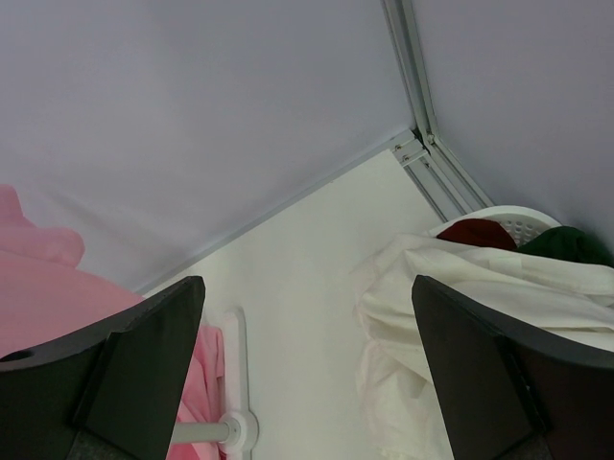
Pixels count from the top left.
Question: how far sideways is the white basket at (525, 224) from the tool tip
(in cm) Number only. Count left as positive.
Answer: -26.5

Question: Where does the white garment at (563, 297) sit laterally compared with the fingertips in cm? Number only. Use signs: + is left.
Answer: -22.7

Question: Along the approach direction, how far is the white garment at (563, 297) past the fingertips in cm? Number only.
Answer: 8.7

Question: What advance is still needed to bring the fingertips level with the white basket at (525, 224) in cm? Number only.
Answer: 22.0

